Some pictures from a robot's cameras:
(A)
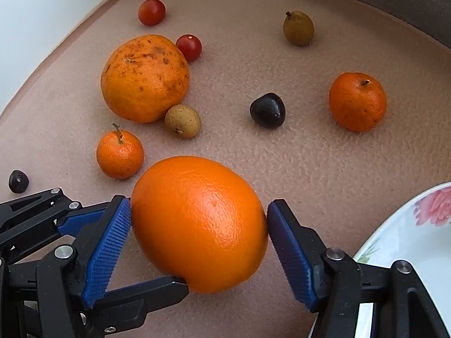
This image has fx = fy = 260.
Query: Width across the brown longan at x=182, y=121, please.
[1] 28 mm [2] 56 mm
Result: 1
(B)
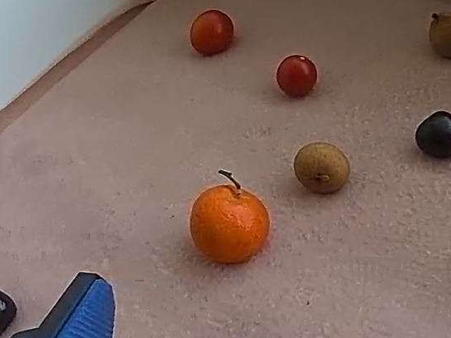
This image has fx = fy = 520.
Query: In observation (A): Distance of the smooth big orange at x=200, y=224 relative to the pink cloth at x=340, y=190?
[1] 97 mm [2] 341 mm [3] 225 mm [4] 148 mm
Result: 1
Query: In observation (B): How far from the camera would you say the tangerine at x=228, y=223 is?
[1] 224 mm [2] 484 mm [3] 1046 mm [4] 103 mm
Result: 1
